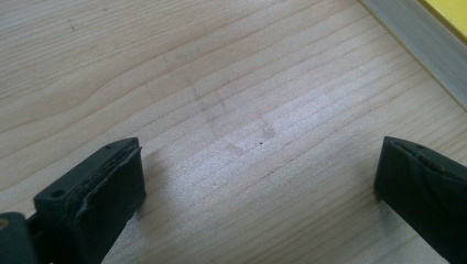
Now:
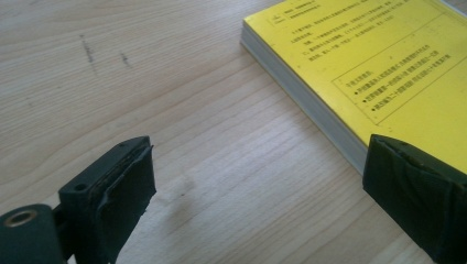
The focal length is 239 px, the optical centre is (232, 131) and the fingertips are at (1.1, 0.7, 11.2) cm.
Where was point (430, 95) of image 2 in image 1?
out of view
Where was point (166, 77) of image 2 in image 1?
[234, 3]
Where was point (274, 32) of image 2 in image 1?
out of view
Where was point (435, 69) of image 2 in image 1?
out of view
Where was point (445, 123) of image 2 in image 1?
out of view
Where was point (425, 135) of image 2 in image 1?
out of view
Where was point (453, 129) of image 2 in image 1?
out of view
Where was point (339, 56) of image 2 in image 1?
out of view
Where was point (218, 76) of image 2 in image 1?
[298, 4]
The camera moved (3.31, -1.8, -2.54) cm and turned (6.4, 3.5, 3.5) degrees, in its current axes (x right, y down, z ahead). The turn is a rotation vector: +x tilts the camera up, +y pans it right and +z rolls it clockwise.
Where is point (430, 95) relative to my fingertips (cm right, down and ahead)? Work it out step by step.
In image 1: out of view, so can't triangulate
Depth by eye ≈ 13.7 cm
Right of the camera = (x − centre x) × depth / focal length = (430 − 232) × 13.7 / 239 = 11.3 cm
Down from the camera = (y − centre y) × depth / focal length = (95 − 131) × 13.7 / 239 = -2.1 cm
Offset = (right, down, depth) − fingertips = (11.3, -2.1, 13.7) − (1.1, 0.7, 11.2) = (10.2, -2.8, 2.5) cm
Between the fingers? no
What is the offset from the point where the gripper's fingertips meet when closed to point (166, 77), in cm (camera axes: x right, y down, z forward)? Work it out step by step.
In image 1: (234, 3)
Lens distortion: small
Corrected for the turn = (234, 3) rotated by (-6.4, -3.5, -3.5) degrees = (213, 36)
Parallax in x = 213 − 166 = 47 px
Pixels from centre = 213 − 232 = -19 px
Depth = (focal length × move right − pixels from centre × move ahead) / parallax = (239 × 3.31 − (-19) × (-2.54)) / 47 = (791.09 − 48.26) / 47 = 742.83 / 47 = 15.8 cm
Right of the camera = (x − centre x) × depth / focal length = (166 − 232) × 15.8 / 239 = -4.4 cm
Down from the camera = (y − centre y) × depth / focal length = (77 − 131) × 15.8 / 239 = -3.6 cm
Offset = (right, down, depth) − fingertips = (-4.4, -3.6, 15.8) − (1.1, 0.7, 11.2) = (-5.5, -4.3, 4.6) cm
Between the fingers? no
